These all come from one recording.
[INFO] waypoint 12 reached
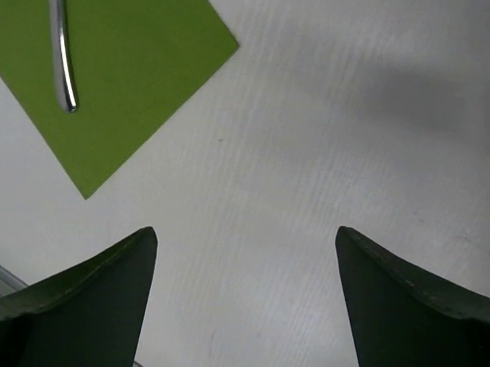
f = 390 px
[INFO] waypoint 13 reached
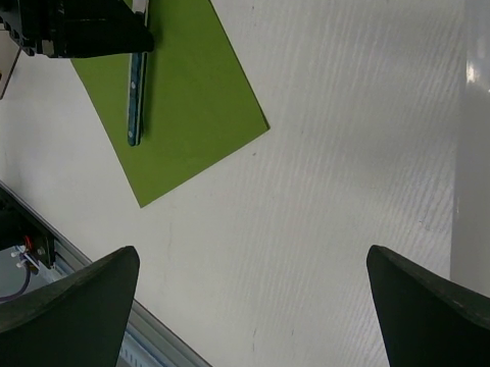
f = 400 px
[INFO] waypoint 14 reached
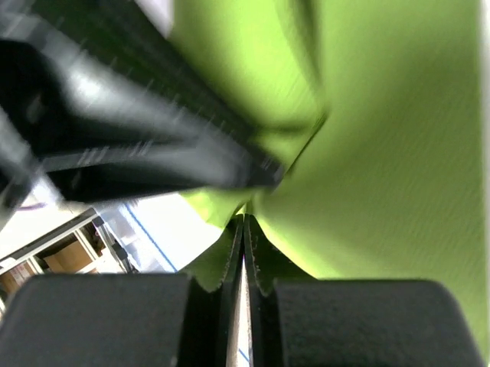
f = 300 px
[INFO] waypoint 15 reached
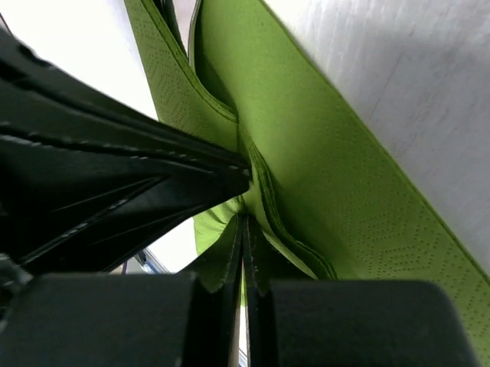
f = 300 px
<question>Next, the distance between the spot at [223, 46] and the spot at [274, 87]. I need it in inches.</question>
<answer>About 1 in.</answer>
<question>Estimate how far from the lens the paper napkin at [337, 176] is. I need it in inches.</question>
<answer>About 4 in.</answer>
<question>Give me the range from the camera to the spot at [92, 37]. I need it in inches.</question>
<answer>About 7 in.</answer>
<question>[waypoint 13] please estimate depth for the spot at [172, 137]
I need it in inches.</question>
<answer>About 14 in.</answer>
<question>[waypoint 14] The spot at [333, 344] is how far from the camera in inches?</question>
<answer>About 1 in.</answer>
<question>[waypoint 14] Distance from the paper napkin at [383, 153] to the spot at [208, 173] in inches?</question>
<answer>About 2 in.</answer>
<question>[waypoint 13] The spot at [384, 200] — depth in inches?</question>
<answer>About 10 in.</answer>
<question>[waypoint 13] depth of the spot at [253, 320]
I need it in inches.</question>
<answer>About 14 in.</answer>
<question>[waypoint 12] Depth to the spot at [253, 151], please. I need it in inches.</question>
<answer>About 10 in.</answer>
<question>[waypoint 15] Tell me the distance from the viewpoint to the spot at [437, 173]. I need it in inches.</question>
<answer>About 3 in.</answer>
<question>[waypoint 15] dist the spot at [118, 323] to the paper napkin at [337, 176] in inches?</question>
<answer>About 3 in.</answer>
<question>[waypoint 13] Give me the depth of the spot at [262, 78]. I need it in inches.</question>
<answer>About 11 in.</answer>
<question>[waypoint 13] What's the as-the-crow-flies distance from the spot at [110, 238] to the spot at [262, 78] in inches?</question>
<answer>About 12 in.</answer>
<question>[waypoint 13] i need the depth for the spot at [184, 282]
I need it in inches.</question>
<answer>About 16 in.</answer>
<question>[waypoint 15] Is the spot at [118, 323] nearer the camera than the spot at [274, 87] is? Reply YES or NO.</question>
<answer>YES.</answer>
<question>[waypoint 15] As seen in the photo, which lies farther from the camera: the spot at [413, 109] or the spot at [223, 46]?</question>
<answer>The spot at [223, 46].</answer>
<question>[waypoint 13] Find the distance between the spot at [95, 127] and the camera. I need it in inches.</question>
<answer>About 17 in.</answer>
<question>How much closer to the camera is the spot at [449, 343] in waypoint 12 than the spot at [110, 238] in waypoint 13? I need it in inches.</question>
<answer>17 in.</answer>
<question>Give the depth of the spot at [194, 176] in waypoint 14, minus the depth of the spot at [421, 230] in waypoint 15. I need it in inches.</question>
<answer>1 in.</answer>
